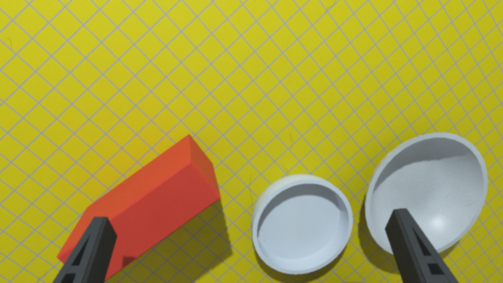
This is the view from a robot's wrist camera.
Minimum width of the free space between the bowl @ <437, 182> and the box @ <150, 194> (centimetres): 8.8
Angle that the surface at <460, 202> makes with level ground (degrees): 53
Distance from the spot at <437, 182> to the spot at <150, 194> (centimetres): 18.5
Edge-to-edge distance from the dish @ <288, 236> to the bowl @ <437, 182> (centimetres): 0.7
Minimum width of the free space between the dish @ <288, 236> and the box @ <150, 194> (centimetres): 3.4
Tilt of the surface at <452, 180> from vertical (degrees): 47
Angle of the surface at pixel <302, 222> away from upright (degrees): 90
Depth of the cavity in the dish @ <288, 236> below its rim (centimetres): 1.1
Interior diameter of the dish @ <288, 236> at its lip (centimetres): 5.7
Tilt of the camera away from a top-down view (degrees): 18
